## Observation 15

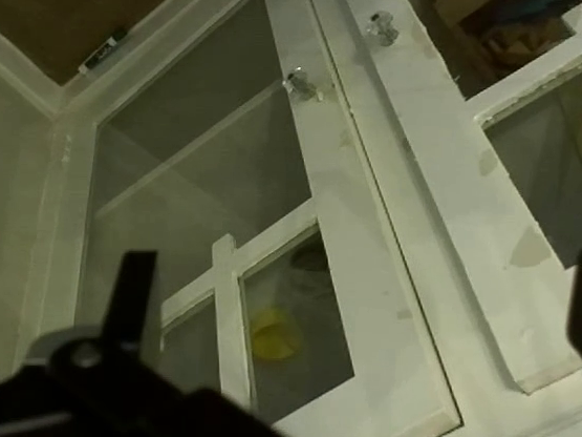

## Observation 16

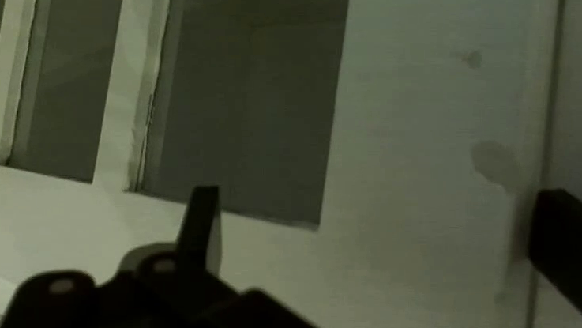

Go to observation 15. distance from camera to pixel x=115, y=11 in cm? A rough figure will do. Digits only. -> 129
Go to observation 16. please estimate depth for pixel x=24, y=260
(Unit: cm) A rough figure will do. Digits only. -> 30
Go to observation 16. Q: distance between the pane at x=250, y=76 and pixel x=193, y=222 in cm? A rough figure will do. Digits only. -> 12
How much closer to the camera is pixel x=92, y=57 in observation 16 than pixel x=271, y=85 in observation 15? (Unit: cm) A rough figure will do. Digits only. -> 69
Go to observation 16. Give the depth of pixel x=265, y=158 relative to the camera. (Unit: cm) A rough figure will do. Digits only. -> 23
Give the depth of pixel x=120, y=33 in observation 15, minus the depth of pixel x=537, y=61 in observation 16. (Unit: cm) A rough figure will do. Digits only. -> 116
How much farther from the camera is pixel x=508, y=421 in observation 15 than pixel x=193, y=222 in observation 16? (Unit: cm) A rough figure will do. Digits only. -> 36
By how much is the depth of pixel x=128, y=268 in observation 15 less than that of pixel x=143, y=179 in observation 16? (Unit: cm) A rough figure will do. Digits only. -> 12
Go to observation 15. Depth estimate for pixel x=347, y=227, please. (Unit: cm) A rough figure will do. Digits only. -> 67
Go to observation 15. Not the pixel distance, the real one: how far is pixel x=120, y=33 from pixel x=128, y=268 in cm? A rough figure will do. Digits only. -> 125
